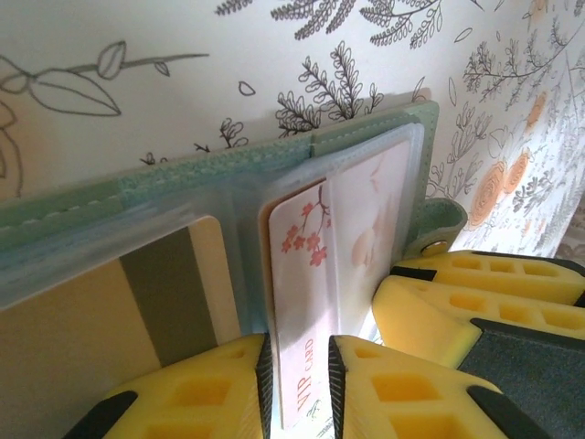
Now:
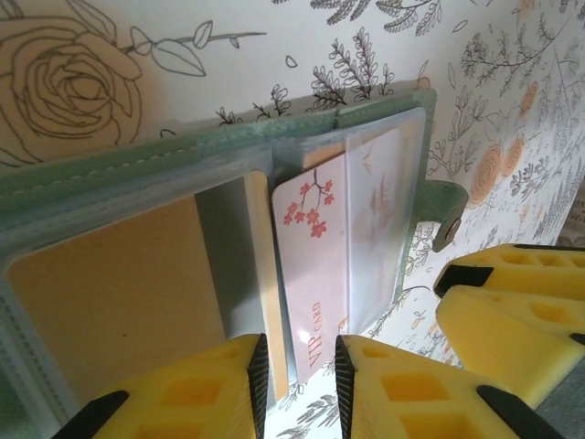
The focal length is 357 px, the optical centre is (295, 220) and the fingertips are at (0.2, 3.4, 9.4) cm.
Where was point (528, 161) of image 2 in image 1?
[533, 175]
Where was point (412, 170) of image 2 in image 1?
[409, 192]
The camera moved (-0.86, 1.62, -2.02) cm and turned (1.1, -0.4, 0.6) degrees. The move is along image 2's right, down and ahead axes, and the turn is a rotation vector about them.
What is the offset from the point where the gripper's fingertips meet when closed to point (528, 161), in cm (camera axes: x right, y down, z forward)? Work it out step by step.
Match in image 1: (533, 175)
Lens distortion: small
Without the rotation = (533, 175) rotated by (-1.1, 0.4, -0.6) degrees = (536, 179)
Disparity in y = 179 − 161 = 18 px
Pixels from centre = 179 − 220 = -41 px
Depth = (focal length × move down − pixels from centre × move ahead) / disparity = (357 × 1.62 − (-41) × (-2.02)) / 18 = (578.34 − 82.82) / 18 = 495.52 / 18 = 27.5 cm
Right of the camera ≈ 18.2 cm
Down from the camera ≈ -4.6 cm
From the fingertips = (right, down, depth) − fingertips = (18.2, -4.6, 27.5) − (0.2, 3.4, 9.4) = (18.0, -8.0, 18.1) cm
If I closed now, would that point be between the fingertips? no
